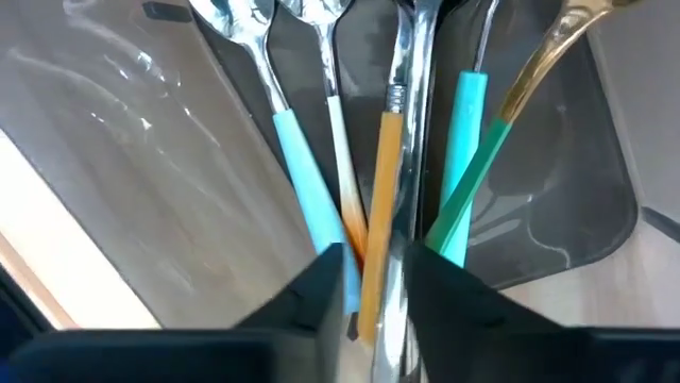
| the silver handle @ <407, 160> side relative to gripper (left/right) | Right |
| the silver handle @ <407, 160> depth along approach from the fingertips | 1.3 centimetres |
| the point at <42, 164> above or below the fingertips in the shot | Above |
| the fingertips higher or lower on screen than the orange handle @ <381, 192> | Lower |
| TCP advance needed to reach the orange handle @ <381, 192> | 1.2 centimetres |
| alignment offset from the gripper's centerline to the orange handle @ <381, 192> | 0.3 centimetres to the right, then 1.7 centimetres up |
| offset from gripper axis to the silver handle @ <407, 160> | 1.1 centimetres to the right, then 2.7 centimetres up |
